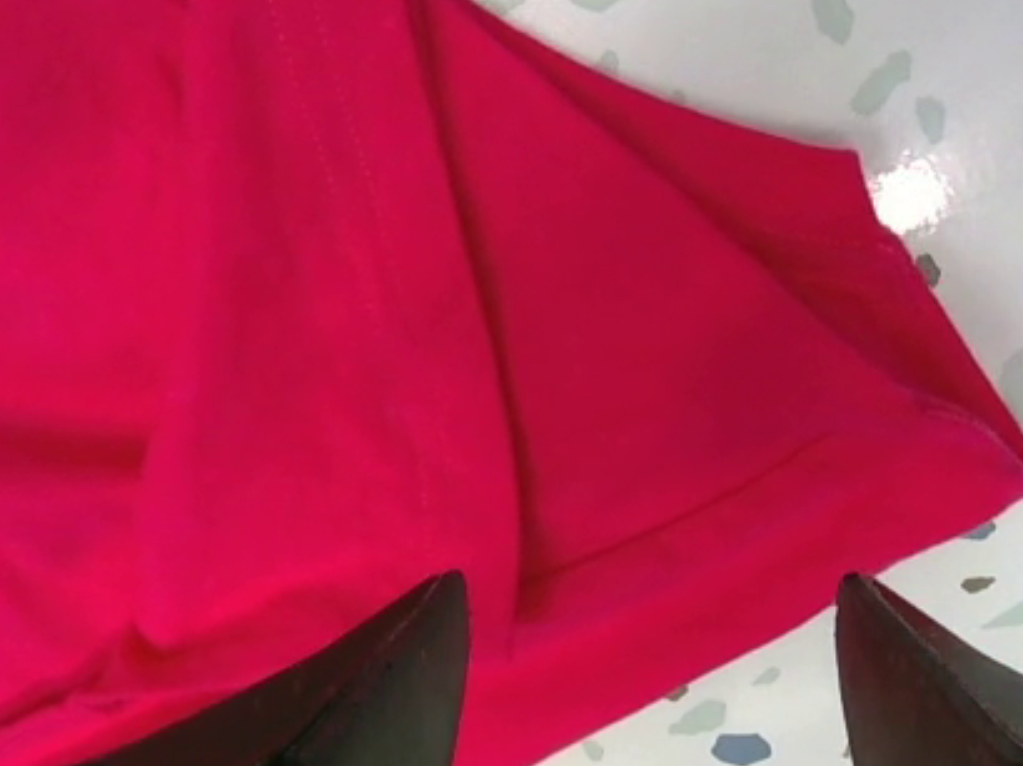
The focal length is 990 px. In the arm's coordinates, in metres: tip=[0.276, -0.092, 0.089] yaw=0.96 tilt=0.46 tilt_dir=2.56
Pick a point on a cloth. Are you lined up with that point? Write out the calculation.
Cloth: pixel (280, 295)
Spot straight below the gripper: (658, 427)
Gap right in the picture: about -0.078 m
Gap up in the picture: about 0.030 m
Picture right, in the arm's axes = (cos(yaw), sin(yaw)) = (cos(0.96), sin(0.96)) = (0.574, 0.819)
Picture up, in the arm's axes = (-sin(yaw), cos(yaw)) = (-0.819, 0.574)
Move = gap right * picture right + gap up * picture up = -0.078 * (0.574, 0.819) + 0.030 * (-0.819, 0.574) = (-0.069, -0.047) m
New position = tip + move = (0.276, -0.092) + (-0.069, -0.047) = (0.207, -0.139) m
Length of the move = sqrt((-0.069)^2 + (-0.047)^2) = 0.083 m
Lined up (within 0.02 m)? 0.083 >= 0.02, so no
